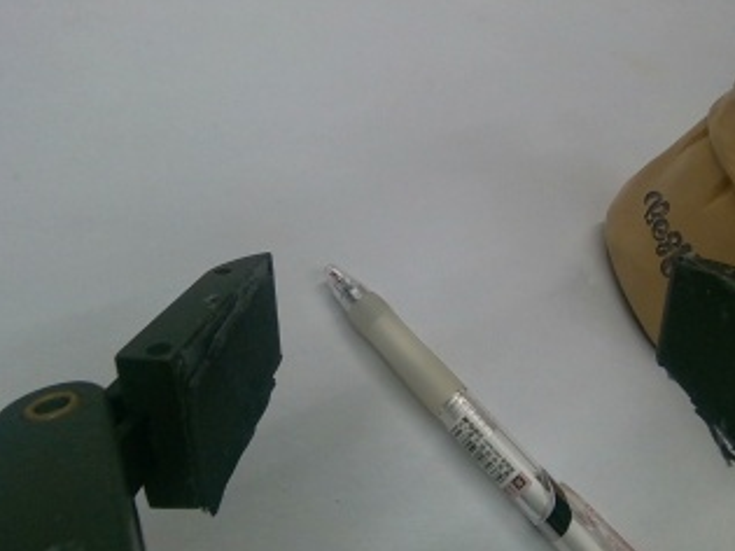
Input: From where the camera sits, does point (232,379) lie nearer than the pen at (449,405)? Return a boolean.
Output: true
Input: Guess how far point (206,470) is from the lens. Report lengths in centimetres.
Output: 7.1 centimetres
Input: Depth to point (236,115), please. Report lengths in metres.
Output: 0.201 metres
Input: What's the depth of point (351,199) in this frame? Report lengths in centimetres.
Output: 18.5 centimetres
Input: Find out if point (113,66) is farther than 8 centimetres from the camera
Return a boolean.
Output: true
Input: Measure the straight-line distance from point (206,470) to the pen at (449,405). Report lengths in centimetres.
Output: 7.9 centimetres
